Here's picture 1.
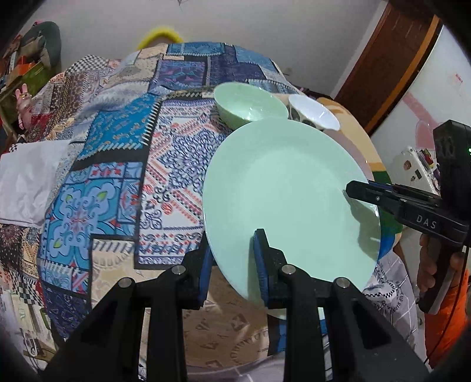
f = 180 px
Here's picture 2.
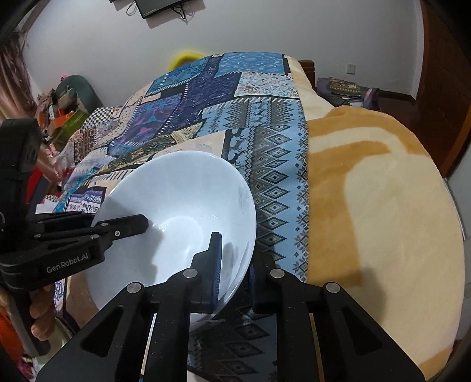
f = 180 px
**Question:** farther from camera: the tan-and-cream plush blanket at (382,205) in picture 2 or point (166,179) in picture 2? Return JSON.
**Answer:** {"result": "point (166,179) in picture 2"}

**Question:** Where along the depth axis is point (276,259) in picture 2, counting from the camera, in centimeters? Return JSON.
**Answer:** {"result_cm": 12}

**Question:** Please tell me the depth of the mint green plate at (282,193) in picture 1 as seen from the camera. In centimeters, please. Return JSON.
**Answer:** {"result_cm": 15}

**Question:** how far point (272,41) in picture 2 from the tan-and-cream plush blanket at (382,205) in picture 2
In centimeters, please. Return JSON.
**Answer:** {"result_cm": 136}

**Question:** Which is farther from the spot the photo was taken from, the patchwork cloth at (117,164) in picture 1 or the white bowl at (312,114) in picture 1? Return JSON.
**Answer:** {"result": "white bowl"}

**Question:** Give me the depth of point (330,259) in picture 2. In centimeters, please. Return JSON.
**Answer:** {"result_cm": 11}

